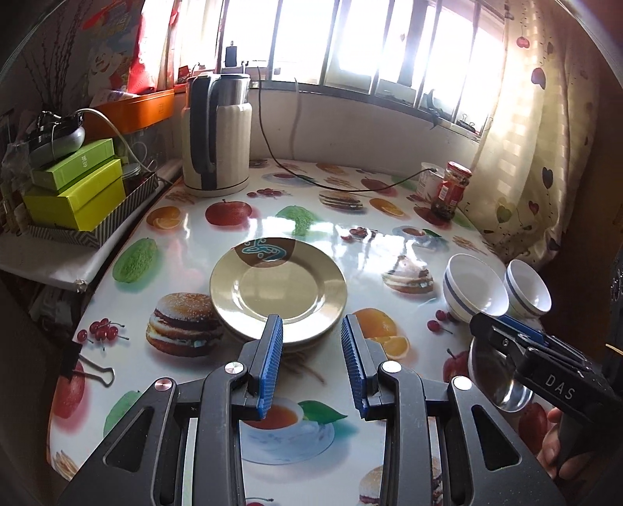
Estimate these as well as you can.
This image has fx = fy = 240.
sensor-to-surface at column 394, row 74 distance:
54.2 cm
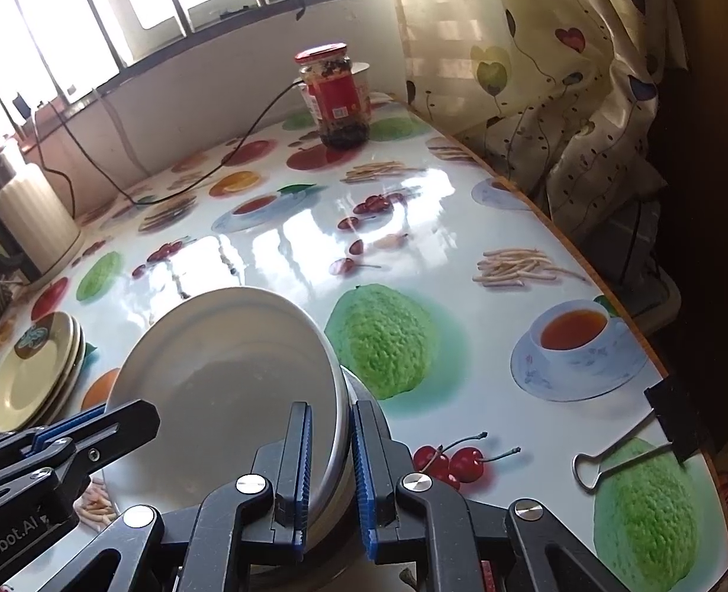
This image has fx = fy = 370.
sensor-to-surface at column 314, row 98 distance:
40.5 cm
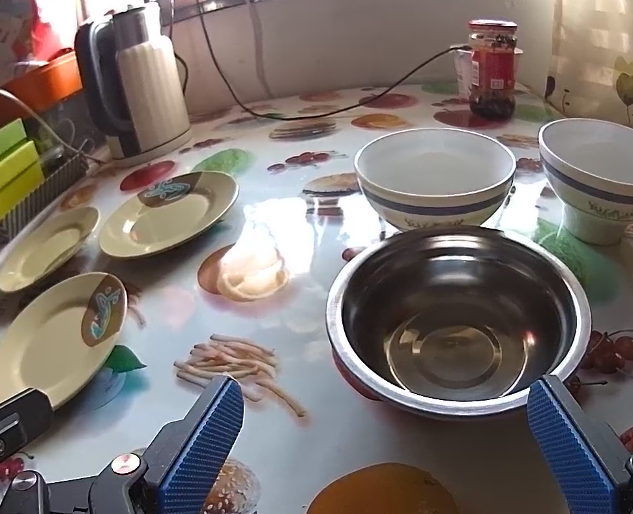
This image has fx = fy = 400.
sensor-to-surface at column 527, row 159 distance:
37.4 cm
